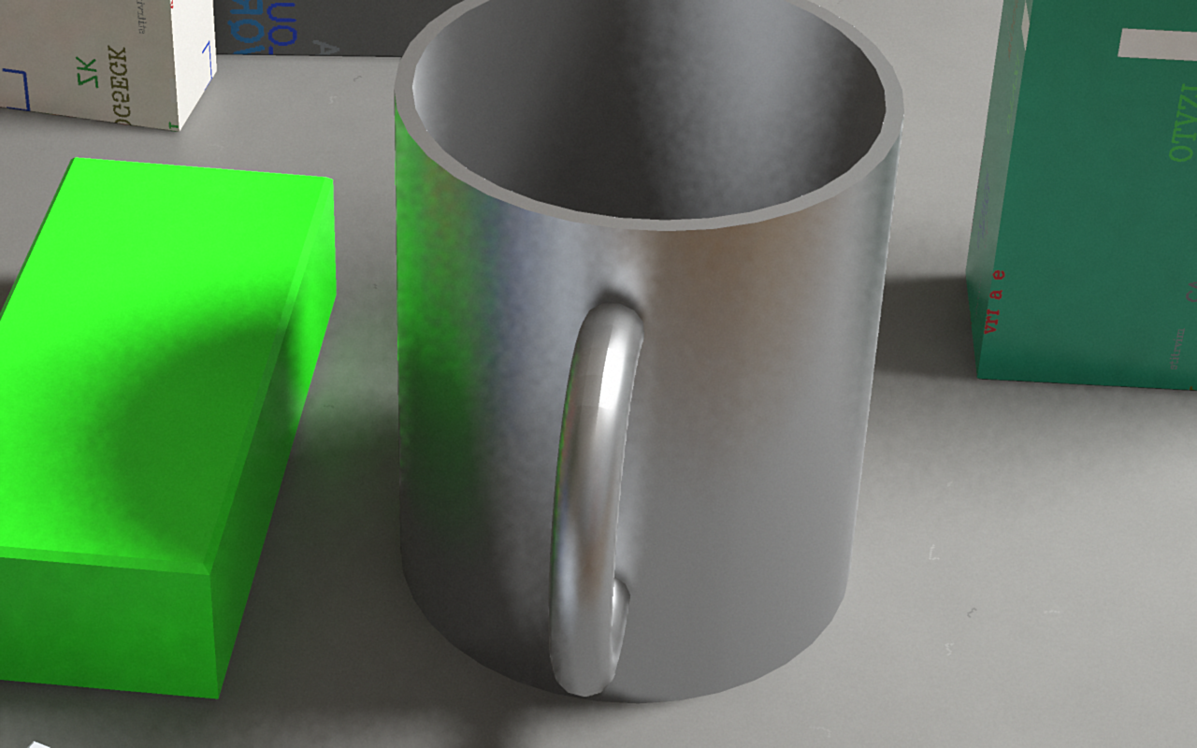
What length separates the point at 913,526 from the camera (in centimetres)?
51.7

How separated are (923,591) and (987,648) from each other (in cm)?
1.8

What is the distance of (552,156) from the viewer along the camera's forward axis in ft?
1.639

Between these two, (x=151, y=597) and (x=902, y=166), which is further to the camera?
(x=902, y=166)

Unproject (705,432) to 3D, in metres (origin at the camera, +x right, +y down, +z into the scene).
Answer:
(0.017, 0.009, 0.441)

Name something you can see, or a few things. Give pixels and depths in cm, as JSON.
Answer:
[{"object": "mug", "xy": [647, 312], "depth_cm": 42.5}]

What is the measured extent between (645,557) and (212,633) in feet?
0.246

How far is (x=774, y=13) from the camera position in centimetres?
47.7

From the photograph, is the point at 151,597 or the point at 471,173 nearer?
the point at 471,173

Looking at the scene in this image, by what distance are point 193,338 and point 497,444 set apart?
8.2 cm

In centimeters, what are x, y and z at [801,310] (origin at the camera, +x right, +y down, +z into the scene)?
(3.3, -1.0, 43.5)

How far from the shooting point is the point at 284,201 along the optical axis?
542mm

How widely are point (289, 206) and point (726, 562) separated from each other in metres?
0.133

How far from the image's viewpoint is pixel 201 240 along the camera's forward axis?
20.88 inches

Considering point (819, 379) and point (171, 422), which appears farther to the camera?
point (171, 422)

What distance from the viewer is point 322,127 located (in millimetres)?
623

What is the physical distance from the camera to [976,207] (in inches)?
22.44

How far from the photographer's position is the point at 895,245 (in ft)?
1.945
